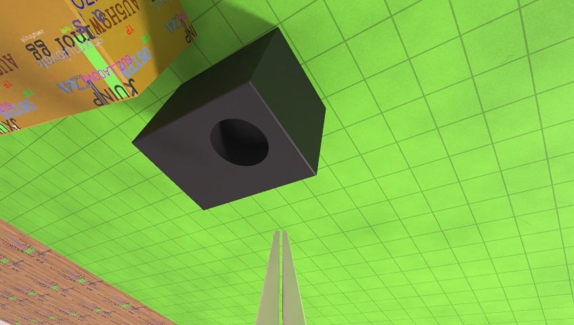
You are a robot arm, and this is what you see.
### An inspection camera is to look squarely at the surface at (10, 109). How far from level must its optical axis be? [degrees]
90°.

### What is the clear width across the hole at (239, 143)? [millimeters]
24 millimetres.

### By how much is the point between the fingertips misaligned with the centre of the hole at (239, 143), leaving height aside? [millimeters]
33 millimetres.

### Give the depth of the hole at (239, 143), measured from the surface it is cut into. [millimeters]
15 millimetres.

